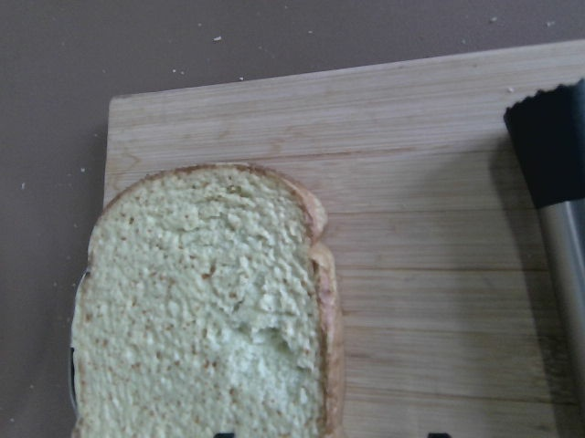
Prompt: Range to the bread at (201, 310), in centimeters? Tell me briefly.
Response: Somewhere near 17.3 centimeters.

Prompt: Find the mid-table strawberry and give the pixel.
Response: I can't tell, because I don't see any mid-table strawberry.

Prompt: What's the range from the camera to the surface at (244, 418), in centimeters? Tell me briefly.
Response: About 16.3 centimeters.

